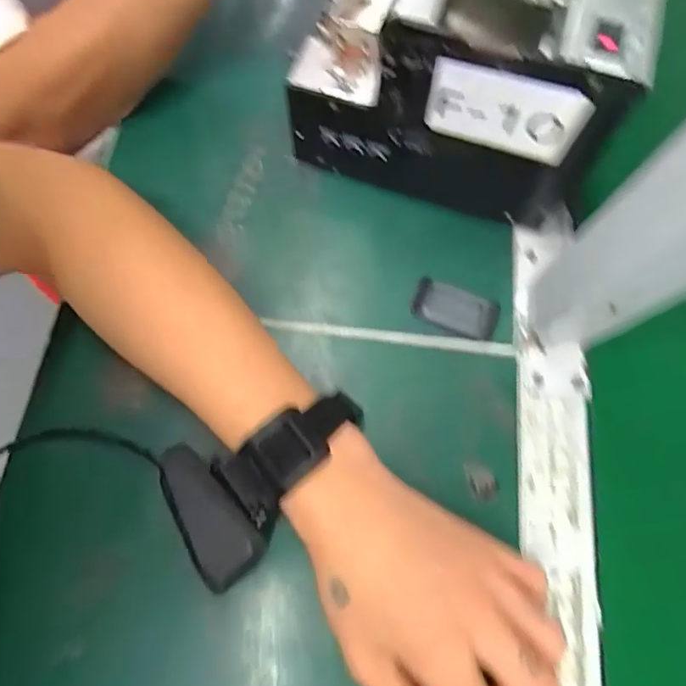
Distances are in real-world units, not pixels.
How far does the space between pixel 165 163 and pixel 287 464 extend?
23.4 centimetres

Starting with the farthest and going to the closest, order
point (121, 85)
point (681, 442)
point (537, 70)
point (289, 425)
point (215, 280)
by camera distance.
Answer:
point (681, 442) > point (121, 85) > point (215, 280) > point (289, 425) > point (537, 70)

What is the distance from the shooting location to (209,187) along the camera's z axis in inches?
14.12

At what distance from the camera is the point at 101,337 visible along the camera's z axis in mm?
305

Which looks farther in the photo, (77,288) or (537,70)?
(77,288)

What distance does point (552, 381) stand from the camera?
13.11 inches

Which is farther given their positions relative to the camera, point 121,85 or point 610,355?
point 610,355

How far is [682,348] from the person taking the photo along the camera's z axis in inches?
17.59

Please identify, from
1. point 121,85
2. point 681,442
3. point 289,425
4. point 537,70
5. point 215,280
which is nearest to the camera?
point 537,70

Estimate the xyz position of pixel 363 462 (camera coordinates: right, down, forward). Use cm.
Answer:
(1.1, 6.0, 28.4)

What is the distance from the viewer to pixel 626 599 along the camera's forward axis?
456mm

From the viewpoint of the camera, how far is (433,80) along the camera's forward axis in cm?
25.0

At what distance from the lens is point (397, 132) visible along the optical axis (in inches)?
11.65

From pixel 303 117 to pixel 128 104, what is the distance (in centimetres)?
17.0

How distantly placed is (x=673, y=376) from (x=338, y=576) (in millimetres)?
353

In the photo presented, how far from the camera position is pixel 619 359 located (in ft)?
1.532

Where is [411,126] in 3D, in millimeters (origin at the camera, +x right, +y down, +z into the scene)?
(40, -127, 288)

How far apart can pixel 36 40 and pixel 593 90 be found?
1.187 feet

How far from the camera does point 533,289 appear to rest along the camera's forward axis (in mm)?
334

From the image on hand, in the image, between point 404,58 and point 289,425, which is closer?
point 404,58

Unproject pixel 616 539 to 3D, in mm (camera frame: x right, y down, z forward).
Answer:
(234, 163, 471)

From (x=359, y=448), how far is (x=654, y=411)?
318mm

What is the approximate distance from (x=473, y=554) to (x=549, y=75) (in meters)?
0.234
